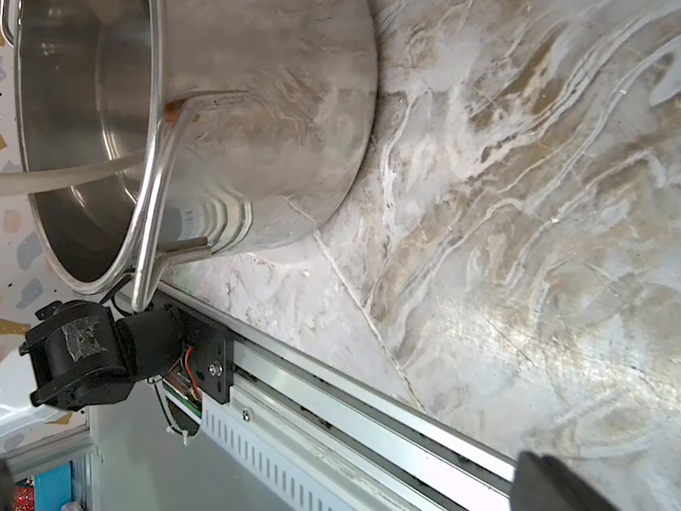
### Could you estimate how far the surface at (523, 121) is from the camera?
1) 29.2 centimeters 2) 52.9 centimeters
1

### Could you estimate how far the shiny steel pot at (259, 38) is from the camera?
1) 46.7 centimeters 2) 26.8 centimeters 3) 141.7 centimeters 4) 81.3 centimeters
2

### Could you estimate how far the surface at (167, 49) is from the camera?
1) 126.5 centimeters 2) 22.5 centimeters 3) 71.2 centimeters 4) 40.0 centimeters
2

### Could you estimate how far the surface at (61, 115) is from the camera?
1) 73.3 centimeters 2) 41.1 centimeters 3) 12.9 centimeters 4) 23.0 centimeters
2

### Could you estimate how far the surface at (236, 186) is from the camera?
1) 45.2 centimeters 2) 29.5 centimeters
2

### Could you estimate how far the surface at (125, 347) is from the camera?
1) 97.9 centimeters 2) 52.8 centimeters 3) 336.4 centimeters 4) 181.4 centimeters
2

